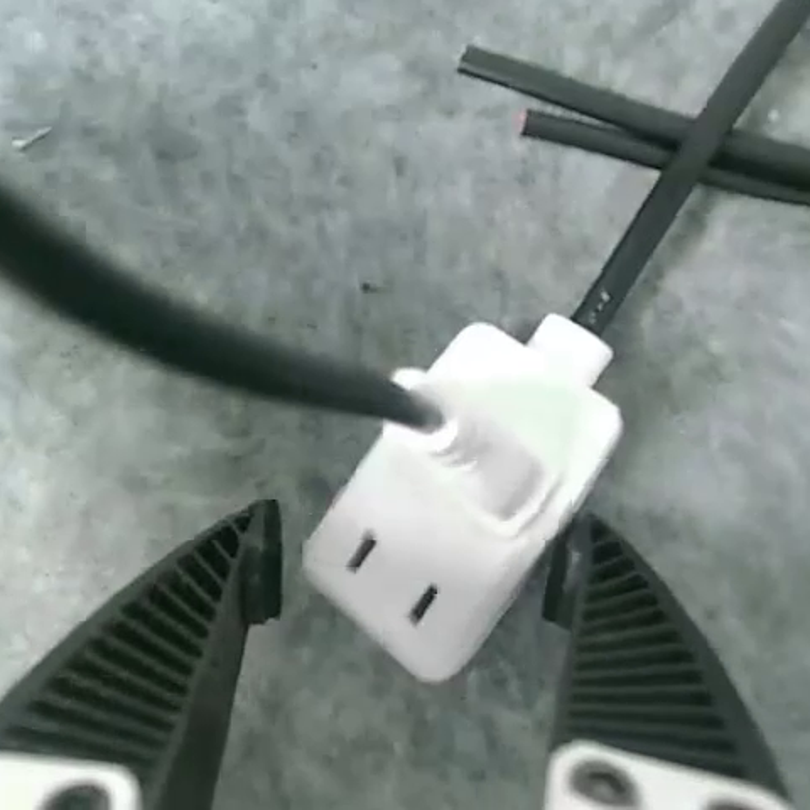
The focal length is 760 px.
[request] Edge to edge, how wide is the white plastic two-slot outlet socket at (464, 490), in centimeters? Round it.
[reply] 3
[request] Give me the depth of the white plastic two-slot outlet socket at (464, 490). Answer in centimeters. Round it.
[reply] 11
